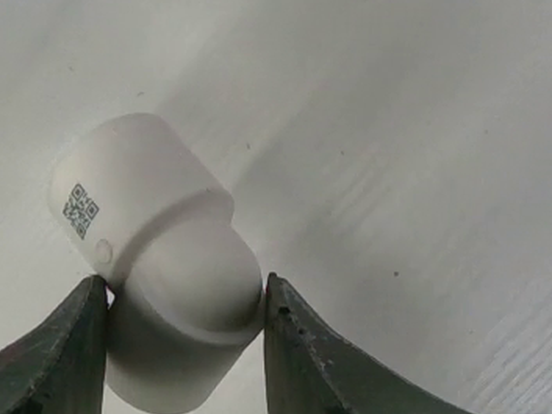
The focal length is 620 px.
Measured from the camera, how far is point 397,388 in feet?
0.28

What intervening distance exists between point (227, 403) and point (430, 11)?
15.6cm

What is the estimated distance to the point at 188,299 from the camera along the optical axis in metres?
0.11

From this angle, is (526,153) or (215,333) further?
(526,153)

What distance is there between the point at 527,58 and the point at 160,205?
0.478ft

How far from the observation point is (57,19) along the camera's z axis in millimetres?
248

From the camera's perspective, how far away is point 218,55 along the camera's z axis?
230mm

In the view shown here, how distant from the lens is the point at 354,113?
0.22 m

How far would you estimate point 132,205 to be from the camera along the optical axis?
0.365ft

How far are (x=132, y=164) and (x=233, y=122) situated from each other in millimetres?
117

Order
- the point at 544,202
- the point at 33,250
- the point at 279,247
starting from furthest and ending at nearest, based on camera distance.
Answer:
the point at 33,250
the point at 279,247
the point at 544,202

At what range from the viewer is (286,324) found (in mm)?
113

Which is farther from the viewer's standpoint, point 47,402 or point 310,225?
point 310,225

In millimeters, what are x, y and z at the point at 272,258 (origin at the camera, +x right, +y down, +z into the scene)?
(-2, 19, 224)

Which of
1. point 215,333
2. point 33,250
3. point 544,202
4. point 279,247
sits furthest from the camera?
point 33,250

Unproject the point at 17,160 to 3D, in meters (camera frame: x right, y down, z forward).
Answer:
(-0.110, -0.020, 0.251)

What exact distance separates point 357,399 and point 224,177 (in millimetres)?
156

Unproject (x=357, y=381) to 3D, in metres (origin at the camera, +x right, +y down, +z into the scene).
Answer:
(0.011, 0.025, 0.088)

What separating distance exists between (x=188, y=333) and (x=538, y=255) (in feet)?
0.45

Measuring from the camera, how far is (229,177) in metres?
0.23

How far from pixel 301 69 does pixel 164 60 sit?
0.177ft

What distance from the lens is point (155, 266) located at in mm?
111
